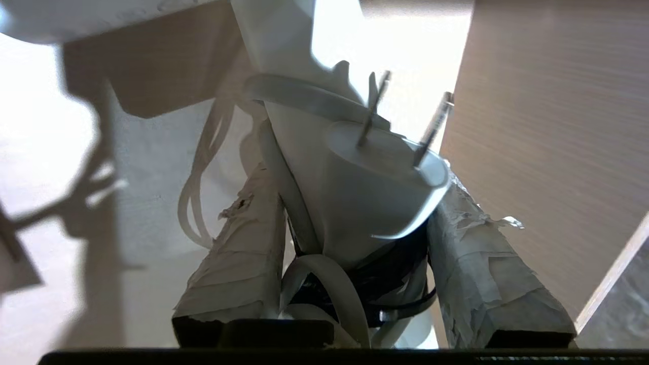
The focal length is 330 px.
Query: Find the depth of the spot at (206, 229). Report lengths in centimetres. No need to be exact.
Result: 37 centimetres
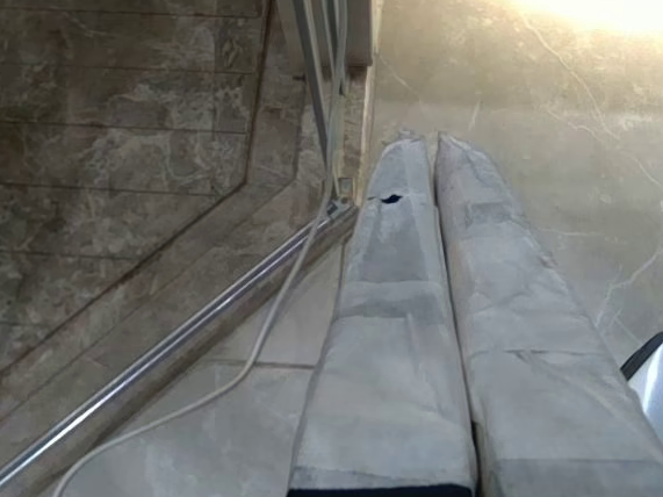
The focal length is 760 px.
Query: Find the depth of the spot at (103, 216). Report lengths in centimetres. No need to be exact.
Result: 76 centimetres
